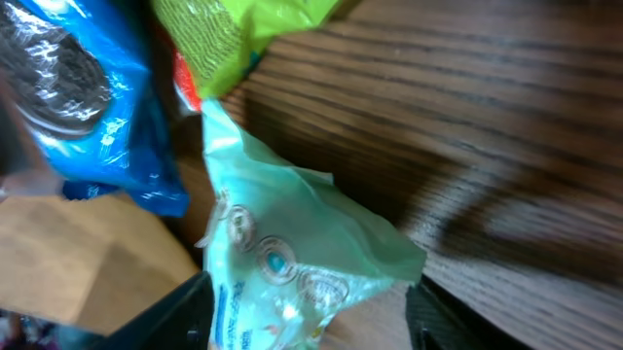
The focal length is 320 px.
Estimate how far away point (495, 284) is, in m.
0.097
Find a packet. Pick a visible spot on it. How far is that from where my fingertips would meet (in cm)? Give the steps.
Where the fingertips would meet: pixel (308, 289), depth: about 9.5 cm
Packet: pixel (306, 254), depth: about 8.6 cm
Ahead = object depth - fingertip depth = 8.6 - 9.5 = -0.9 cm
Right of the fingertips: about -0.1 cm
Down from the fingertips: about -1.3 cm
Total distance = sqrt(ahead^2 + right^2 + down^2) = sqrt((-0.9)^2 + (-0.1)^2 + (-1.3)^2) = 1.6 cm
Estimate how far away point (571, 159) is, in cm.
7.3
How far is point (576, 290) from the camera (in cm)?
8.4
